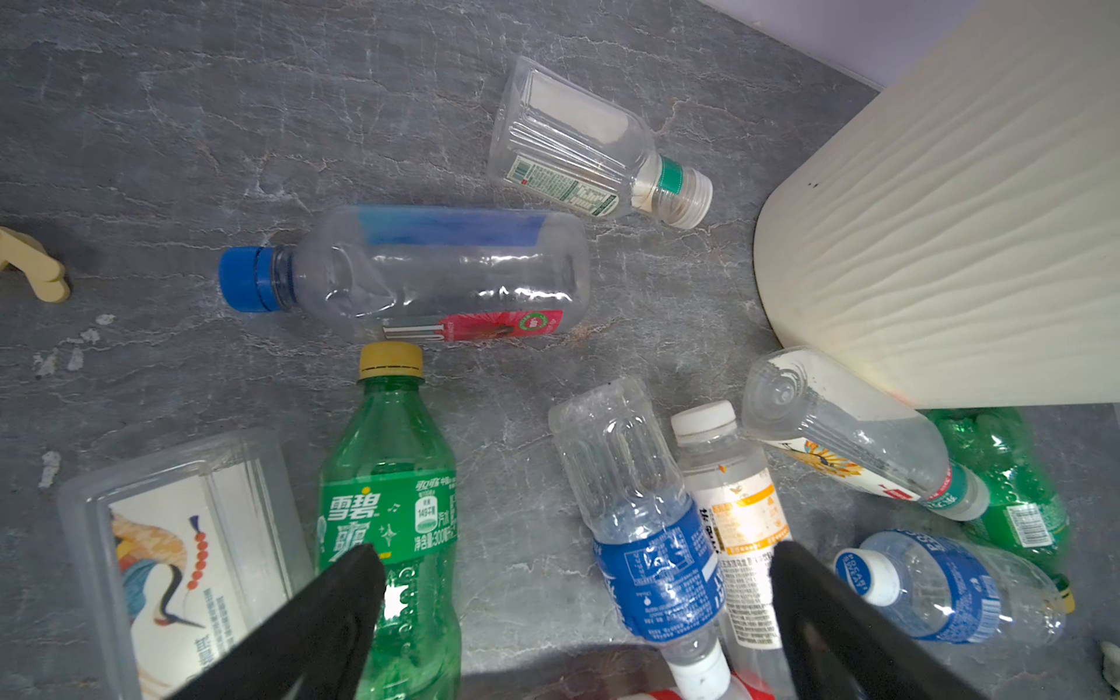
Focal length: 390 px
If someone viewed this photo upside down, would the blue-labelled bottle at column 394, row 273 look higher than the green Sprite bottle at column 387, row 492 to them?
no
Suppose the green Sprite bottle at column 387, row 492 and a cup placed at the exact middle of the image trade positions. Which way does the green Sprite bottle at column 387, row 492 travel, right or left?
right
Moving the green Sprite bottle at column 387, row 492 away from the photo's centre by pulling: which side is the puller on, left or right?
left
